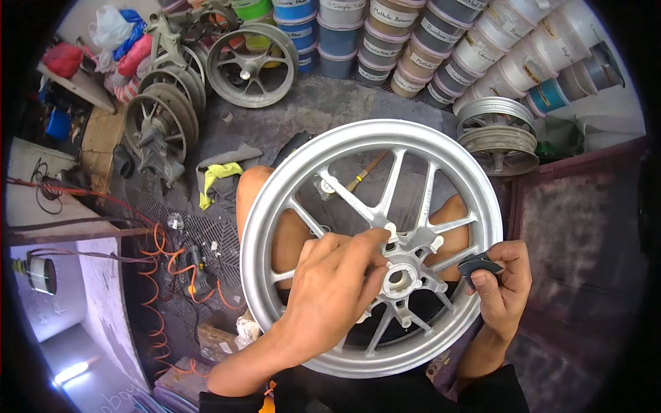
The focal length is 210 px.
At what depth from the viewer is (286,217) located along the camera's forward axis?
314 millimetres

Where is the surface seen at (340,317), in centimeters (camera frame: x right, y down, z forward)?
(0.7, 9.2, 15.3)

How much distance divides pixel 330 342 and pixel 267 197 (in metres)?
0.164

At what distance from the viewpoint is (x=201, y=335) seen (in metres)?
0.557

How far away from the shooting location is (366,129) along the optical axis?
0.765 ft

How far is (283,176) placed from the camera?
228mm

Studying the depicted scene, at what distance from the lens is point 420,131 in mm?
237

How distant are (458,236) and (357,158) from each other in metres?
0.542

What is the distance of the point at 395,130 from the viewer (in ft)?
0.778

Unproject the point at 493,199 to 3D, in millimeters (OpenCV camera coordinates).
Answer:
(235, -5, 242)

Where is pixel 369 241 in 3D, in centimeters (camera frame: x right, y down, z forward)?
(3.1, 3.1, 16.9)

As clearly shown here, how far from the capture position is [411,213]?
0.802 metres

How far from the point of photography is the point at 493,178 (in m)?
0.847

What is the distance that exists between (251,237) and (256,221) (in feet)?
0.065

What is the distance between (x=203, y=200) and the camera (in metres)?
0.740
